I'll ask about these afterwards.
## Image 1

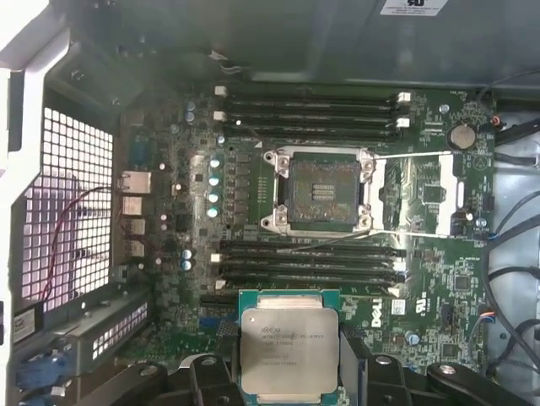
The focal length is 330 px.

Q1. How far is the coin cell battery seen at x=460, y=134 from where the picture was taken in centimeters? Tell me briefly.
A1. Roughly 27.6 centimeters from the viewpoint.

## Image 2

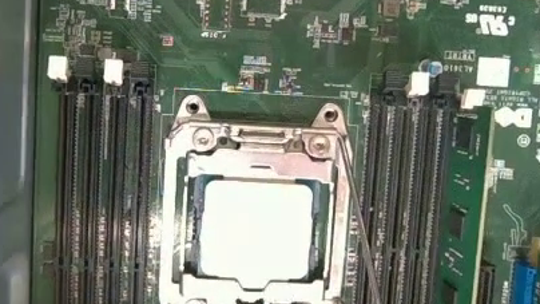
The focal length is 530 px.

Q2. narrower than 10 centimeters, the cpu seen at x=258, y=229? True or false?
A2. True.

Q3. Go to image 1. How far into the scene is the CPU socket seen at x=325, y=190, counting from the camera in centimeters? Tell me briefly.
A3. Around 28.3 centimeters.

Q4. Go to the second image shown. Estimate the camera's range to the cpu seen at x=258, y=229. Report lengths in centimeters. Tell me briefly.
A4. About 21.3 centimeters.

